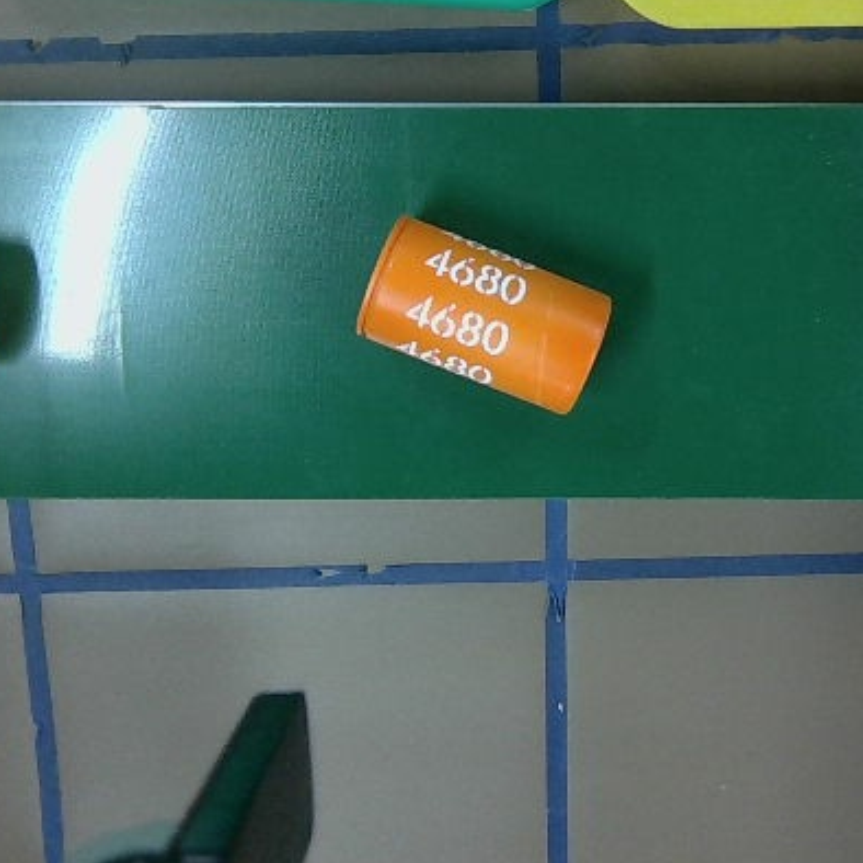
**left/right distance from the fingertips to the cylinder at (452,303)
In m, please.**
left 0.042

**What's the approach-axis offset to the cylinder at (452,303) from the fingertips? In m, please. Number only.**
0.196

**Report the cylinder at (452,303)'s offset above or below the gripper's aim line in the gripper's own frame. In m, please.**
up 0.050

